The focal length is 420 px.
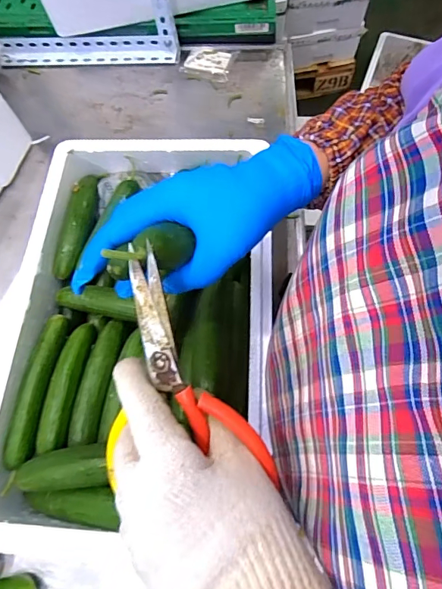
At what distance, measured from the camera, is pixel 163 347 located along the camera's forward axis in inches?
10.82

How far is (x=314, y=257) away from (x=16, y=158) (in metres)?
0.540

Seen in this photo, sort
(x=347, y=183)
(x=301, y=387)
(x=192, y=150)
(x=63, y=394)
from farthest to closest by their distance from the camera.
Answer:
(x=192, y=150) → (x=63, y=394) → (x=301, y=387) → (x=347, y=183)

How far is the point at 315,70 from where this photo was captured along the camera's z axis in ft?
4.371

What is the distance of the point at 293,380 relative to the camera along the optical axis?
32.1 cm

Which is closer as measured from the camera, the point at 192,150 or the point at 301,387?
the point at 301,387

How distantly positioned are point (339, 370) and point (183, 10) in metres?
0.659

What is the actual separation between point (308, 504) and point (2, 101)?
23.67 inches

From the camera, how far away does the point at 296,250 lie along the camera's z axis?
1.838 ft

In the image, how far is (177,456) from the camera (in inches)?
9.72

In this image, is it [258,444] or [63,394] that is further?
[63,394]

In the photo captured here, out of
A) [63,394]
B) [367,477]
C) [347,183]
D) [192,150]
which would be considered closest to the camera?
[367,477]

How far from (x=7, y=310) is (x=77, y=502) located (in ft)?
0.934

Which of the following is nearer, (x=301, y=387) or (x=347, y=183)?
(x=347, y=183)

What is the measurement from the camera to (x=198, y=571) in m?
0.232

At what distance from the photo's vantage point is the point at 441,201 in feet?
0.664

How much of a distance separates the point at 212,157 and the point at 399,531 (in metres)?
0.402

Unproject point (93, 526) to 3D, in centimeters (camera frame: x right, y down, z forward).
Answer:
(-10.7, 18.3, 40.1)

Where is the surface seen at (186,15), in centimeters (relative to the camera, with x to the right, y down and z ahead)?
(-6.0, -48.3, 63.3)

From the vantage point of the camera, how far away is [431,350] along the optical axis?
0.693 ft

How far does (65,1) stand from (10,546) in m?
0.695

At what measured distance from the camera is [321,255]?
0.276 metres

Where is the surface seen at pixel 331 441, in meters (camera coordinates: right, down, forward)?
(0.063, 0.076, 0.261)
